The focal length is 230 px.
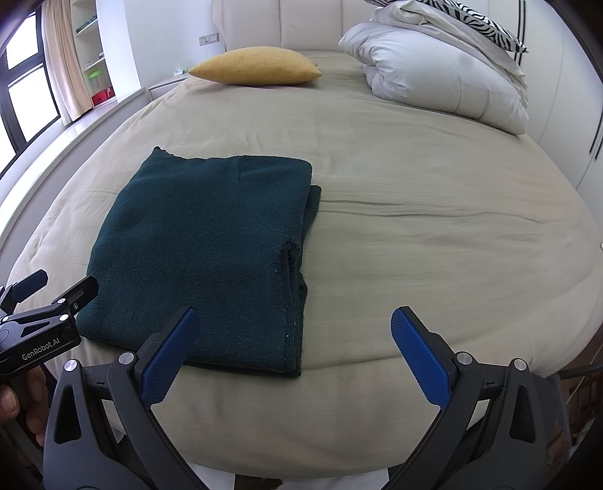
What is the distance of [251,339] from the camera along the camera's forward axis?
145 mm

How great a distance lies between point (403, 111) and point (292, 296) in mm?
535

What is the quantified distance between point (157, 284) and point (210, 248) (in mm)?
55

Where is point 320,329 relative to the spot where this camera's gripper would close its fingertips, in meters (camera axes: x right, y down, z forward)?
(0.018, 0.032, 0.044)

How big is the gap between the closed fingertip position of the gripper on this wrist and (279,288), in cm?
3.6

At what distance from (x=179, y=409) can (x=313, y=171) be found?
305 millimetres

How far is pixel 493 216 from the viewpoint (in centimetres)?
25.0

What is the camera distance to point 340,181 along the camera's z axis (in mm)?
289

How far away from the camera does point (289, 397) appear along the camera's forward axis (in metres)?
0.14

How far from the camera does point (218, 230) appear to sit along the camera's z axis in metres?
0.20

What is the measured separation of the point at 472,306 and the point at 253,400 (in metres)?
0.21

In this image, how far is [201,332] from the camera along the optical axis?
0.485 ft

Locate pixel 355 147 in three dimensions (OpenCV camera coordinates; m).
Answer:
(0.096, -0.153, 0.346)

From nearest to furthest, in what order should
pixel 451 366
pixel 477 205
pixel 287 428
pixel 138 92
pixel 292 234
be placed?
1. pixel 451 366
2. pixel 287 428
3. pixel 292 234
4. pixel 477 205
5. pixel 138 92

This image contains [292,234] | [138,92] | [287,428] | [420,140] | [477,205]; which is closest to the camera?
[287,428]

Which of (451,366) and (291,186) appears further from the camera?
(291,186)

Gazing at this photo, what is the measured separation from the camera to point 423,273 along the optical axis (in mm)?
202

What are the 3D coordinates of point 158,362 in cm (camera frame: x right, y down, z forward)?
(-5.0, 4.3, 6.6)

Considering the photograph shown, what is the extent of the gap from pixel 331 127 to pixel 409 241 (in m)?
0.27

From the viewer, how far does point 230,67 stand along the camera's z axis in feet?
1.76

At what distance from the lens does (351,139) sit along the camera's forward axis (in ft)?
1.19

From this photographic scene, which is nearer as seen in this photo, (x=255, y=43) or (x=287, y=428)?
(x=287, y=428)

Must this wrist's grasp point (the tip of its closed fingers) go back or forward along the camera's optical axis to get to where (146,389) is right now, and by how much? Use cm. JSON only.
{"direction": "back", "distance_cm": 7.5}

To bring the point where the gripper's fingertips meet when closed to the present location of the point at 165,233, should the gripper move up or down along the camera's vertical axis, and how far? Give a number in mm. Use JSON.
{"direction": "up", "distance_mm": 45}

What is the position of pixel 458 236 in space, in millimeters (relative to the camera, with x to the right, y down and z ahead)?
(194, -8, 230)

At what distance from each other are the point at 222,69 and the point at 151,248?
2.108ft

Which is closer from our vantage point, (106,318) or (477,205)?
(106,318)
